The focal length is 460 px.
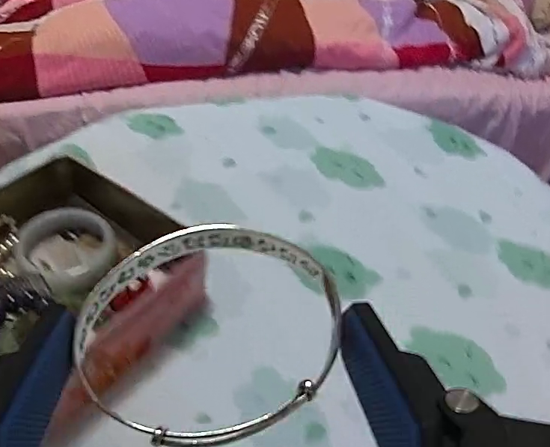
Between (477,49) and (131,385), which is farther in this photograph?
(477,49)

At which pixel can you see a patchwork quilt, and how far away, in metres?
[255,18], 0.866 metres

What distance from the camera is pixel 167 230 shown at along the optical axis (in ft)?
0.951

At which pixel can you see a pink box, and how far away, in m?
[158,302], 0.244 m

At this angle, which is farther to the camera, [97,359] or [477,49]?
[477,49]

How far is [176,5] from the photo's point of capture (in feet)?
2.734

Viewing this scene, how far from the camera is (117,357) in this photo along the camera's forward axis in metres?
0.231

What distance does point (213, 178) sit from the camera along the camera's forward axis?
0.384 m

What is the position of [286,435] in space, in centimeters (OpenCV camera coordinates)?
(0.9, 11.3, 22.8)

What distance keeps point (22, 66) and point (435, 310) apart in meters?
0.825

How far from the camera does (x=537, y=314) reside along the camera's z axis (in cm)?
29.0

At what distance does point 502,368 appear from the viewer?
0.260 meters

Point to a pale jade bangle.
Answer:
[66, 249]

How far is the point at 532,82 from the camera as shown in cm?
102.6

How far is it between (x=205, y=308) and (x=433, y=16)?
1.048m

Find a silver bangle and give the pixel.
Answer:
(209, 341)

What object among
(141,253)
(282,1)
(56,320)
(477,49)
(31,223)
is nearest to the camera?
(56,320)

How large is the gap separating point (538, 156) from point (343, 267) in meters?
1.030

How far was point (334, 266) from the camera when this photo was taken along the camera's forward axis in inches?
12.67

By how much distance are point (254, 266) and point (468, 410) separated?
24.9cm

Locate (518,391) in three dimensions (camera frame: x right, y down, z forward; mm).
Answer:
(157, 107, 247)
